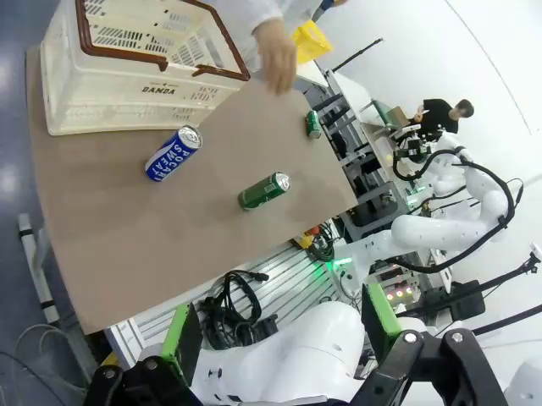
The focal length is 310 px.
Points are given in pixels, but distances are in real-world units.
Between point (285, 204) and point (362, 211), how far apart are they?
8.406 ft

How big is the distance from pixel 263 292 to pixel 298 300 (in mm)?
161

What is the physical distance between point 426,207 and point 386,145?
2.451 feet

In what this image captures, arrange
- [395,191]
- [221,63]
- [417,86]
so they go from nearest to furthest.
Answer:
[221,63]
[395,191]
[417,86]

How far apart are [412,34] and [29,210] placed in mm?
4777

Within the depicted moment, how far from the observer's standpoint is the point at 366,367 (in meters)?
0.942

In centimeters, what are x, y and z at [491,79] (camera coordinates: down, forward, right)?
(-174.8, 314.5, 298.0)

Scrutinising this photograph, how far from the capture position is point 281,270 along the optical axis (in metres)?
0.990

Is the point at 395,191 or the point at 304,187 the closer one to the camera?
the point at 304,187

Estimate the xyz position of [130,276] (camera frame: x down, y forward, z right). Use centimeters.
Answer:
(11.6, 47.7, -24.0)

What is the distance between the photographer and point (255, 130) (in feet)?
3.126

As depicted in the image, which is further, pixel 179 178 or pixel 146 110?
pixel 179 178

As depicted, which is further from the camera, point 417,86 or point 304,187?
point 417,86

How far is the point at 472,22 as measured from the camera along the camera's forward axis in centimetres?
301.0

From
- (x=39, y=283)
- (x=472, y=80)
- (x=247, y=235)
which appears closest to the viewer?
(x=247, y=235)

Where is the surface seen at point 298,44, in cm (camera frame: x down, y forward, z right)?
(-79.9, 135.4, 13.0)

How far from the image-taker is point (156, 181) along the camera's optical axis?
592 mm

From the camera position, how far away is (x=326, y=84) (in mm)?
1731

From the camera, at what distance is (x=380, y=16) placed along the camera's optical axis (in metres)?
3.822

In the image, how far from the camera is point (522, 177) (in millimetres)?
3224

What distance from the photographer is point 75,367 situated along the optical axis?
37.59 inches

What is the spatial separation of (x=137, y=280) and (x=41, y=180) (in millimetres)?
241

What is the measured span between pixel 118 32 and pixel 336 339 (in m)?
0.766
